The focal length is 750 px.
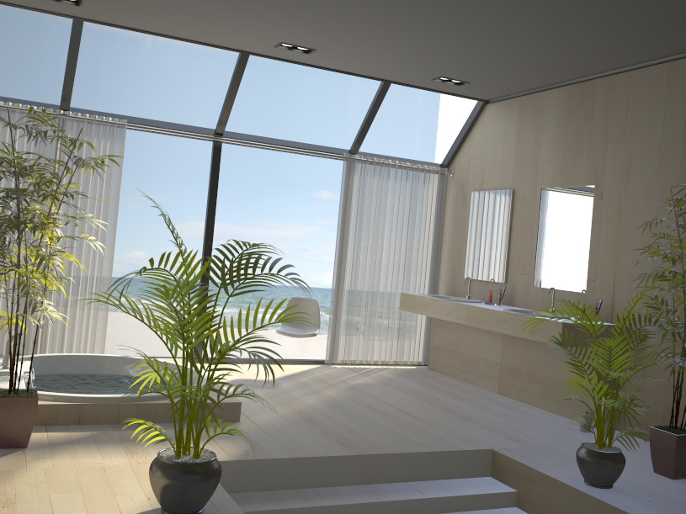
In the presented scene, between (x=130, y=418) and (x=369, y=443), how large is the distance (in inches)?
56.7

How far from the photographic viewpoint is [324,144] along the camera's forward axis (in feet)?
58.0

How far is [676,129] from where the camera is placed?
204 inches

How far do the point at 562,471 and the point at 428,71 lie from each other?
3.55 m

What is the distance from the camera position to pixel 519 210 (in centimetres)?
674

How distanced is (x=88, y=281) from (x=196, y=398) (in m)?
3.69

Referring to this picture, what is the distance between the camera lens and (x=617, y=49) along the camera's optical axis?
5224mm

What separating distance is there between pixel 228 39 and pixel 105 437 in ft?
10.8

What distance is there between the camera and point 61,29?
15740mm

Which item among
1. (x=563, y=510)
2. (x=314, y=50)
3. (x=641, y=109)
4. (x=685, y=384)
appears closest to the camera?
(x=563, y=510)

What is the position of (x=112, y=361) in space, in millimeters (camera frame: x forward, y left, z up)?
(5945, 1815, -820)

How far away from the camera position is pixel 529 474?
433 cm

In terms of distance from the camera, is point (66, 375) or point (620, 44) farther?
point (66, 375)

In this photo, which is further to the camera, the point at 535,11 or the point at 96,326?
the point at 96,326

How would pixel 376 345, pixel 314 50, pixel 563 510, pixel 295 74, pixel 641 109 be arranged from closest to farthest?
1. pixel 563 510
2. pixel 641 109
3. pixel 314 50
4. pixel 376 345
5. pixel 295 74

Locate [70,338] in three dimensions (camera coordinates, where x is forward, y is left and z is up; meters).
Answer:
(6.35, 2.29, -0.68)

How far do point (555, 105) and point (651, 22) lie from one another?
1.81 meters

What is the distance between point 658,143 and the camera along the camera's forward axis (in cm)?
533

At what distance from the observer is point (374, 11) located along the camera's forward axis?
4902 millimetres

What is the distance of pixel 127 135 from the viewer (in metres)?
16.5

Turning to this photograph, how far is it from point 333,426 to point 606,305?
235cm

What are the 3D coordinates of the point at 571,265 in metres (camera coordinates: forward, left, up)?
(6.08, -1.87, -0.07)

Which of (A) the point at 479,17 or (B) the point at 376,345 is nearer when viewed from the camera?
(A) the point at 479,17
